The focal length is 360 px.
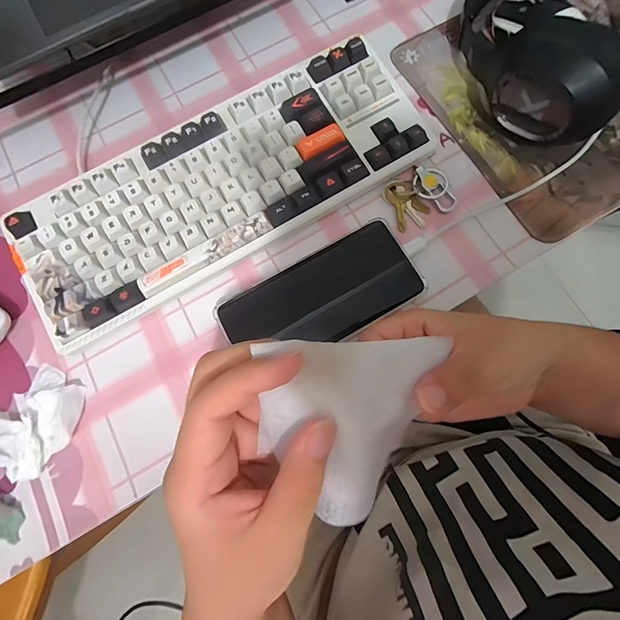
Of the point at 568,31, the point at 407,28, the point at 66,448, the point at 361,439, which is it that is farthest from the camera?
the point at 407,28

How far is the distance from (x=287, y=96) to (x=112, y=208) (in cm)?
17.8

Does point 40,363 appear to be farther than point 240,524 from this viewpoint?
Yes

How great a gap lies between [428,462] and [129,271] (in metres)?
0.315

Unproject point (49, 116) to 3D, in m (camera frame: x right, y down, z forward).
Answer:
(-0.263, -0.197, 0.349)

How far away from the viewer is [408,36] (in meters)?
0.334

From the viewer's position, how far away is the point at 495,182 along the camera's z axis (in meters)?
0.306

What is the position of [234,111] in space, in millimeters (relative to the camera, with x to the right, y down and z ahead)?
(-66, -174, 297)

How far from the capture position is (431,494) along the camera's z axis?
1.098ft

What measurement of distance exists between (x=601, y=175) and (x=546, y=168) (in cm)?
4.5

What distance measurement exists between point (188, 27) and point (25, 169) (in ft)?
0.727

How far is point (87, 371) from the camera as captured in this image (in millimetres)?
307

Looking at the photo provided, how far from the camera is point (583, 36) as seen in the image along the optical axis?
22.6 centimetres

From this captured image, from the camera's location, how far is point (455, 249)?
11.95 inches

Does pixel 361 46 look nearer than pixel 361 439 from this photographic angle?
No

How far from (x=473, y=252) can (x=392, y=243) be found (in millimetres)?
73

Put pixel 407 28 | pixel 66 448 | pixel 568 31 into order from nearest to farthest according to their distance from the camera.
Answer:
1. pixel 568 31
2. pixel 66 448
3. pixel 407 28

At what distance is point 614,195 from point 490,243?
11.2 cm

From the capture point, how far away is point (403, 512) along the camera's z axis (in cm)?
33.5

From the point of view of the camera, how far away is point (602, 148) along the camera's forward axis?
0.303 meters

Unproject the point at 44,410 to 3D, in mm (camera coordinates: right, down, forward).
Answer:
(-207, 76, 293)

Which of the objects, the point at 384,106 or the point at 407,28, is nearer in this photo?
the point at 384,106

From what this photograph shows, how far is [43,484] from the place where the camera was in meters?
0.293
